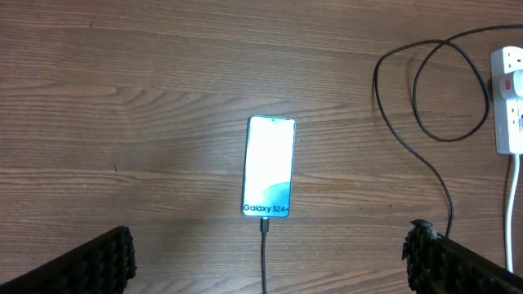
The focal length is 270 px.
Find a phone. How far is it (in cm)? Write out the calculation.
Location: (270, 154)
Edges: (265, 216), (272, 117)
Size in pixels = sqrt((272 - 265)^2 + (216 - 117)^2) = 99 px
Actual size: about 15.6 cm
Depth = focal length * actual size / size in pixels = 270 * 15.6 / 99 = 42.5 cm
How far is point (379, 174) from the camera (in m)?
0.46
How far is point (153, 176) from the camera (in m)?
0.39
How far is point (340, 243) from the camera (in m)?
0.44
